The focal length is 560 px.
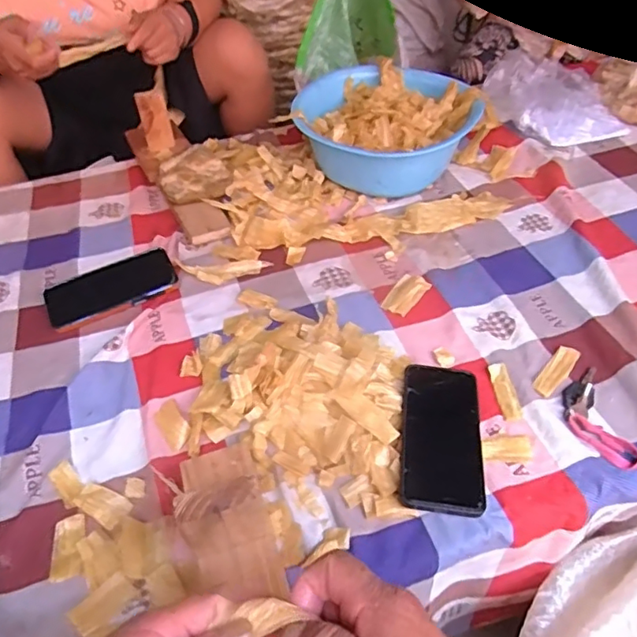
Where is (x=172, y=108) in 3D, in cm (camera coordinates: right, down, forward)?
(-28.1, -40.4, 106.9)

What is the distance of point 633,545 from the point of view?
60.8 cm

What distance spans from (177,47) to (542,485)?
876 millimetres

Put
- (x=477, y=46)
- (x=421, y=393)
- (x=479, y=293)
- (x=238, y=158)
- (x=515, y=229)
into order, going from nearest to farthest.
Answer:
(x=421, y=393), (x=479, y=293), (x=515, y=229), (x=238, y=158), (x=477, y=46)

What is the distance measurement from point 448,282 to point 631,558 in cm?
36.3

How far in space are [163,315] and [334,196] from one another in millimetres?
313

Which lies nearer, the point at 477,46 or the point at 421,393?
the point at 421,393

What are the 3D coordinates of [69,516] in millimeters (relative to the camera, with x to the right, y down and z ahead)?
(-233, 186, 521)

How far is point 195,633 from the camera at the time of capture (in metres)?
0.289

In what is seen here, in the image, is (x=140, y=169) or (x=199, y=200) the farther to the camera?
(x=140, y=169)

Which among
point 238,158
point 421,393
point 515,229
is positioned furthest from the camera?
point 238,158

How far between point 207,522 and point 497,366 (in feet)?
1.138

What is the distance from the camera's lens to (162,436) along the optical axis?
57.3cm

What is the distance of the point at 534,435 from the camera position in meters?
0.551

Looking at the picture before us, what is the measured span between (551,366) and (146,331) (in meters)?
0.468

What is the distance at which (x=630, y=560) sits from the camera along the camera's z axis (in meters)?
0.600

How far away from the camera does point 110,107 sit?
1.136 m

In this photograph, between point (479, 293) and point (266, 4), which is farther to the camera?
point (266, 4)

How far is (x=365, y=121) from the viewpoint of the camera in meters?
0.804

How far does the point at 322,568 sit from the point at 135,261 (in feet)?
1.771

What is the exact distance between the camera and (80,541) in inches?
19.71

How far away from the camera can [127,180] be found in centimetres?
91.3

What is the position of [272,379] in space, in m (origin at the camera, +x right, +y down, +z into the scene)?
(-0.048, 0.063, 0.578)
